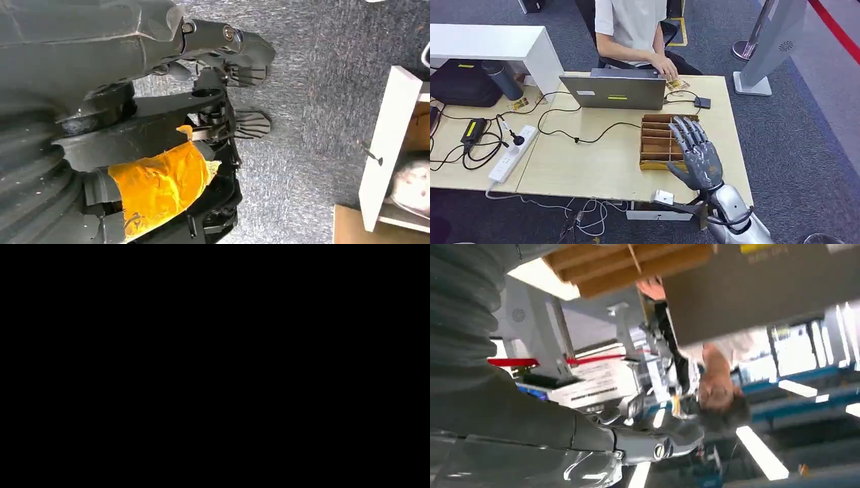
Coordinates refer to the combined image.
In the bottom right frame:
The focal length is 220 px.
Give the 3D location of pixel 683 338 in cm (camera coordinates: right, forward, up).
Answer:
(6.2, 36.6, 4.8)

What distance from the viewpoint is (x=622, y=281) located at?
0.983 feet

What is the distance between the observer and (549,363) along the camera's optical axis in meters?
1.391

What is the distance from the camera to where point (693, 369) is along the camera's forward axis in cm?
218.2

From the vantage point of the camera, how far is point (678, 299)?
14.30 inches

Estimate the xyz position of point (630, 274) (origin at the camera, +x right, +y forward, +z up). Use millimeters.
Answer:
(-20, 296, 126)

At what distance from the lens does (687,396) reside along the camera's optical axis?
7.175ft

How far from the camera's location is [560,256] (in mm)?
261

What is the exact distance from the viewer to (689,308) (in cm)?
36.2

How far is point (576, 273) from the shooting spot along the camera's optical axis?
0.921ft

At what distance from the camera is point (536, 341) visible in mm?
1385
